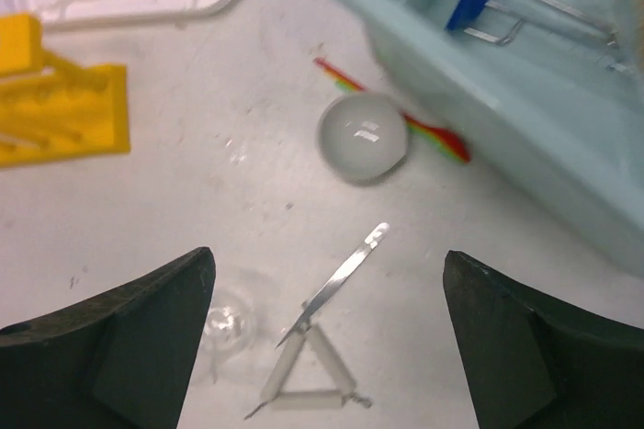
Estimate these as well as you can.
Must the end effector translate rightward to align with the yellow holed rack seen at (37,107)?
A: Yes B: No
B

From where this photo was taken, how far away is the yellow holed rack?
A: 10 cm B: 34 cm C: 18 cm D: 63 cm
B

